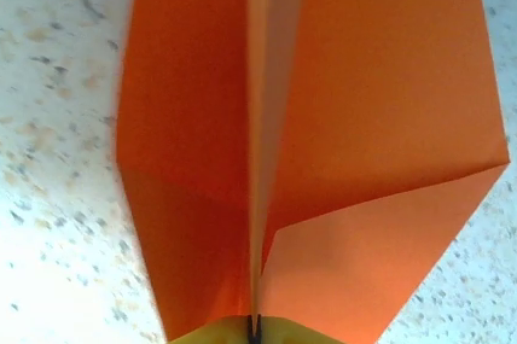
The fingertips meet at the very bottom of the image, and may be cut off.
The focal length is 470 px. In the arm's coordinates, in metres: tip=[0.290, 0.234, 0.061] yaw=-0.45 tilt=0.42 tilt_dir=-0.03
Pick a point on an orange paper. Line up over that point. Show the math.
Orange paper: at (311, 138)
Where the gripper would land: (190, 241)
Error right in the picture ≈ 0.038 m
Error up in the picture ≈ 0.027 m
Picture right, in the arm's axes = (cos(yaw), sin(yaw)) = (cos(-0.45), sin(-0.45)) = (0.900, -0.435)
Picture up, in the arm's axes = (-sin(yaw), cos(yaw)) = (0.435, 0.900)
Move = error right * picture right + error up * picture up = 0.038 * (0.900, -0.435) + 0.027 * (0.435, 0.900) = (0.046, 0.008) m
Goal = tip + move = (0.290, 0.234) + (0.046, 0.008) = (0.336, 0.242) m
Length of the move = sqrt(0.046^2 + 0.008^2) = 0.047 m
Already lined up (within 0.02 m)? 0.047 >= 0.02, so no
